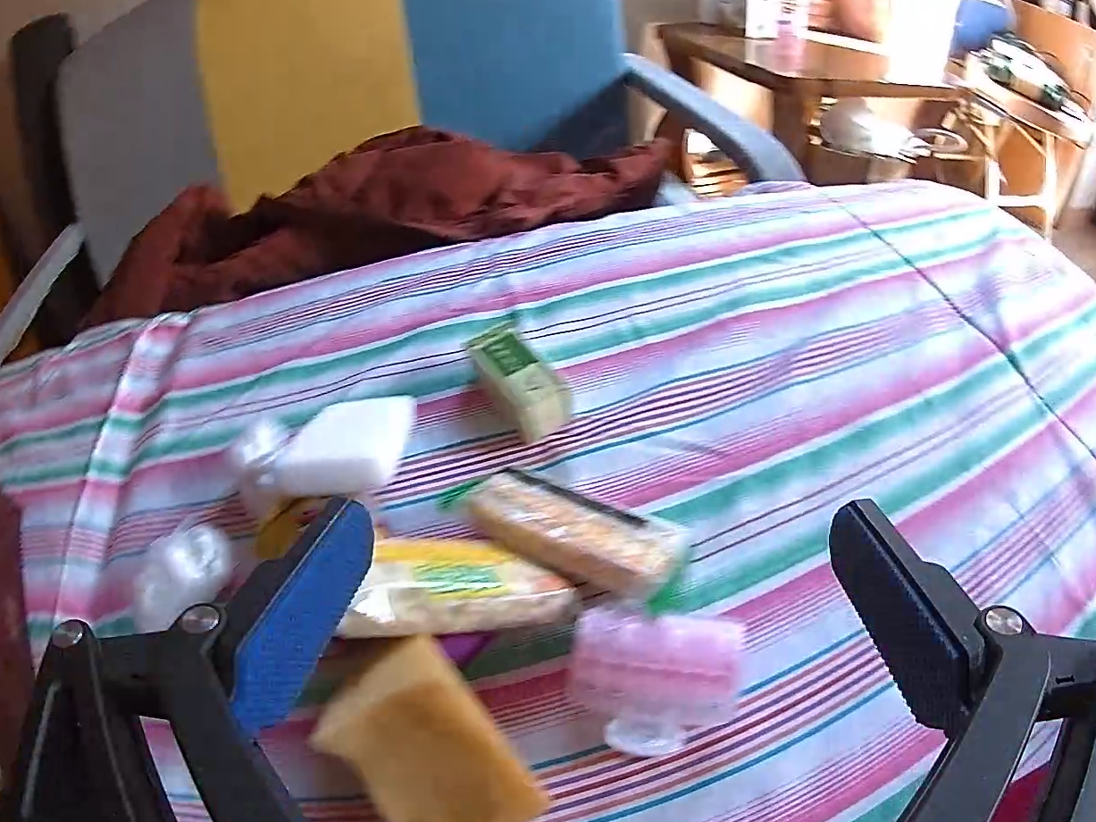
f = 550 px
Prompt: In a depth map from this camera where larger values mean farther, would the tan sponge seen at (429, 742) have a smaller value than the orange wrapped bar?
Response: yes

Prompt: Should someone behind the camera, looking the same way, grab the white sponge seen at (348, 444) with their left or right hand to avoid reaching across their body?
Response: left

Prompt: If a cursor that belongs on the white sponge seen at (348, 444) sat on the orange wrapped bar instead, which way would it be off, right or left?
Response: right

